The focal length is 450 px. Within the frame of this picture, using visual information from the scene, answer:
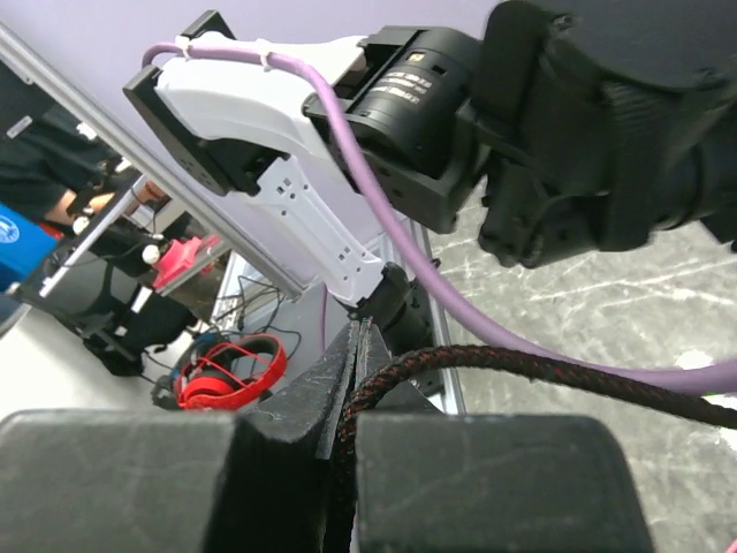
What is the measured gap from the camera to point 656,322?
1.517 feet

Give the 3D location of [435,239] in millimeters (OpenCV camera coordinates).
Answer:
(102, -61, 785)

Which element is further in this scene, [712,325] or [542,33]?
[712,325]

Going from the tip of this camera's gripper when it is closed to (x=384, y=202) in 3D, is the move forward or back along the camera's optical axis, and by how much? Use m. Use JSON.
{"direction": "forward", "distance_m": 0.031}

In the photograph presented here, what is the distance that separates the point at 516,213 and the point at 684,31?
8.6 centimetres

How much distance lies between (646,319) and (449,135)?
1.283ft

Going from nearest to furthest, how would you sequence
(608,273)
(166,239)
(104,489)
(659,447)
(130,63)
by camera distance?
(104,489)
(659,447)
(608,273)
(130,63)
(166,239)

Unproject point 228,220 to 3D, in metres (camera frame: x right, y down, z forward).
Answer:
(-0.271, -0.098, 0.826)

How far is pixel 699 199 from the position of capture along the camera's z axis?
185 millimetres

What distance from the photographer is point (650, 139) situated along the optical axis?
121 mm

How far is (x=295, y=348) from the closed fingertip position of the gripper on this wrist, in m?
0.696

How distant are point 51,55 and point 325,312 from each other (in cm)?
57.5

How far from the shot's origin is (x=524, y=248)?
0.196m

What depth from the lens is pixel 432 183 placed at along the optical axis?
188mm

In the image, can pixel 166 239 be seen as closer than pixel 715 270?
No

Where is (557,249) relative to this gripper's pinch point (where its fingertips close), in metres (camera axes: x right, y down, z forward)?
(0.080, -0.029, 0.038)

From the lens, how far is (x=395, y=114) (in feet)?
0.617

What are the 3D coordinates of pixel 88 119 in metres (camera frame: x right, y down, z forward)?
(-0.440, -0.236, 0.681)

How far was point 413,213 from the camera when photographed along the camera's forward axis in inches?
8.36

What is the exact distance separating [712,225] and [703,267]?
299mm

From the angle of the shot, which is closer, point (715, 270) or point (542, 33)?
point (542, 33)

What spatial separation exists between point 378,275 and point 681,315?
322 mm

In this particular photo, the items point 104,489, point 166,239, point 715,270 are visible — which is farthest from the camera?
point 166,239

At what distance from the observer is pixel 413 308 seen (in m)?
0.675

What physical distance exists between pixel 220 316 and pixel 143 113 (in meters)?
0.804

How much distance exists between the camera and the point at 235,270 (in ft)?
3.935

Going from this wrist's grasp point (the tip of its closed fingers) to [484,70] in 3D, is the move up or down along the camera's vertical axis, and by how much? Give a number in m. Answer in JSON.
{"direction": "up", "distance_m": 0.085}
